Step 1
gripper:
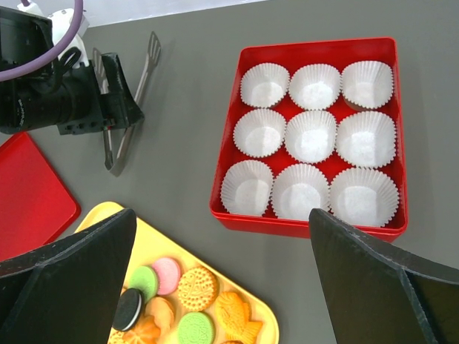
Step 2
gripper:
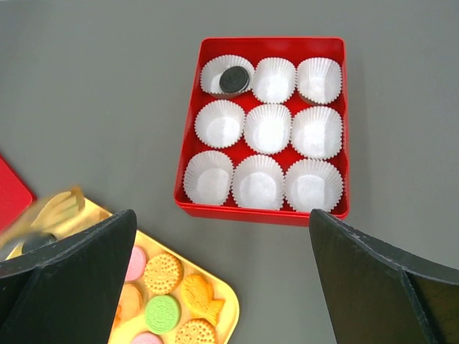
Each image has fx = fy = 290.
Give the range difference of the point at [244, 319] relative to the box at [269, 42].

-82 millimeters

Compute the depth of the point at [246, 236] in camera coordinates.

371 millimeters

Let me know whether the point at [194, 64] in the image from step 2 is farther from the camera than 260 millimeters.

Yep

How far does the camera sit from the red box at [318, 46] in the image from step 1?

397 millimeters

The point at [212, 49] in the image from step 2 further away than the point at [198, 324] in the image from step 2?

Yep

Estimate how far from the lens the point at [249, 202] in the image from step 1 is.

369 millimeters

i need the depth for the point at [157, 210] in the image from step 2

397 millimeters

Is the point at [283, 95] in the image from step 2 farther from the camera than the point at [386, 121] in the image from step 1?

Yep

